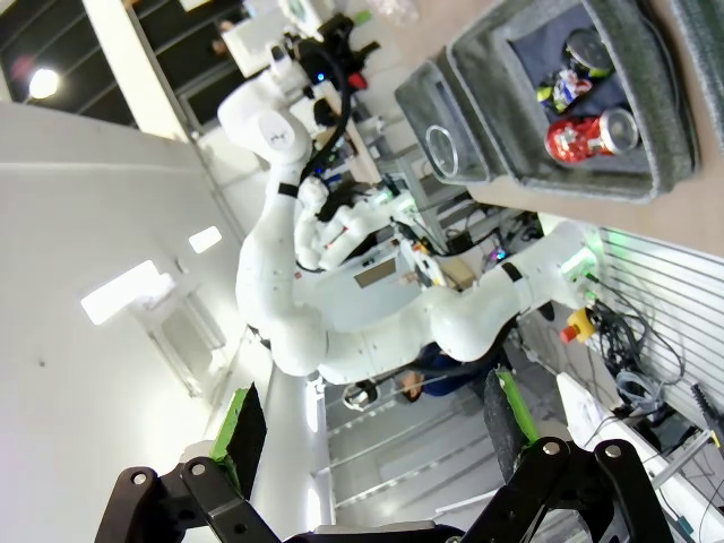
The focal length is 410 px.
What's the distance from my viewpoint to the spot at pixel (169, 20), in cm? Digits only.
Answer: 496.7
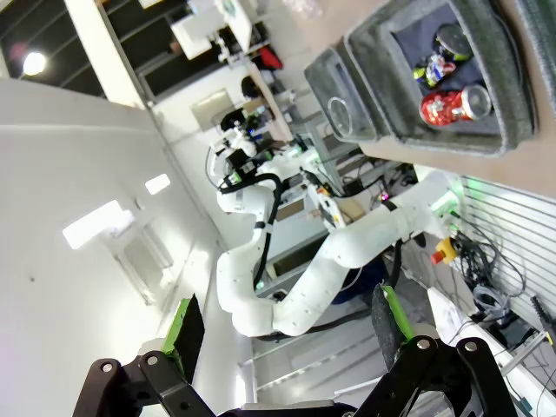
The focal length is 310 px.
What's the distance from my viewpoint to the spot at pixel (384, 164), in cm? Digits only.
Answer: 244.7
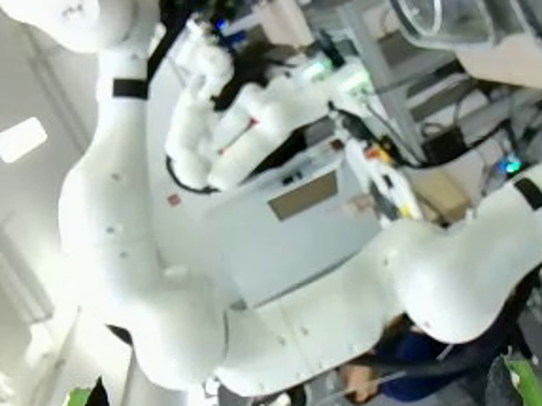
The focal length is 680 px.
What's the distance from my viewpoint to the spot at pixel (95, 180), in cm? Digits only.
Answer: 75.2
